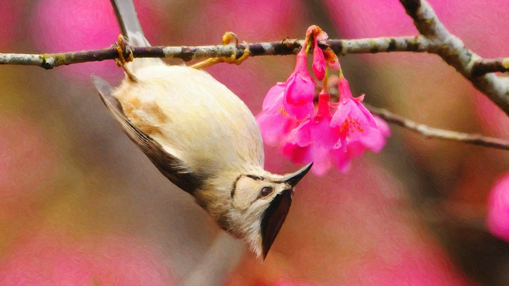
1. The drooping blossom cluster seen at (321, 118) is how far from the pink cherry blossom seen at (350, 116)? A rough figure will do.
Somewhere around 1 cm.
2. Can you tell me which is farther away, the spot at pixel (42, 138) or the drooping blossom cluster seen at (321, 118)?
The farther one is the spot at pixel (42, 138).
3. Compared with the spot at pixel (183, 97), is the pink cherry blossom seen at (350, 116) closer to the camera?
Yes.
4. depth from camera for the spot at pixel (420, 31)
A rough figure will do.
Maybe 18 cm.
5. Camera distance of the spot at pixel (18, 177)? A rough figure will do.
24 cm or so.
